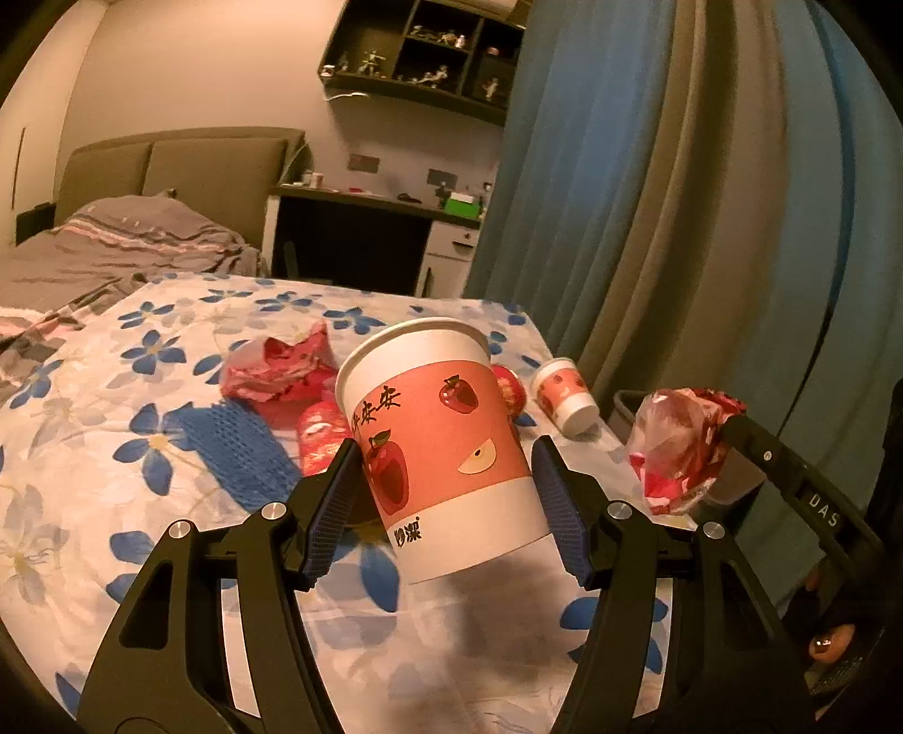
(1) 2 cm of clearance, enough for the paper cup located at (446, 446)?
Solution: No.
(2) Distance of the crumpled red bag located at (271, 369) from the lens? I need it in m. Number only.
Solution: 0.289
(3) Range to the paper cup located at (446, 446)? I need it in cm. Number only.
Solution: 9.6
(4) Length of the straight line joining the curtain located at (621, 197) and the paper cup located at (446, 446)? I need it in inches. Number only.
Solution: 28.1
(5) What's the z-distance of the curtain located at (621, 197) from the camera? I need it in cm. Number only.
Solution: 59.1
